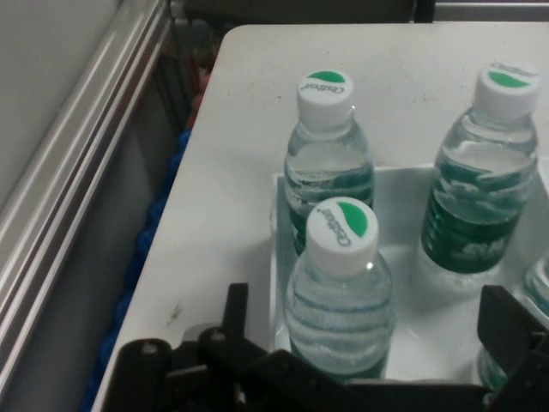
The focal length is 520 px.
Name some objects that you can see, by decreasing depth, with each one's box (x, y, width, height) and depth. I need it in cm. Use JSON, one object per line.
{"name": "white plastic tray", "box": [269, 161, 280, 222], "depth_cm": 38.3}
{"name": "clear plastic water bottle", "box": [285, 70, 89, 184], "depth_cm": 30.9}
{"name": "clear plastic water bottle", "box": [418, 63, 122, 230], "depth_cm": 30.0}
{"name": "clear plastic water bottle", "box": [285, 197, 110, 186], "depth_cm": 24.8}

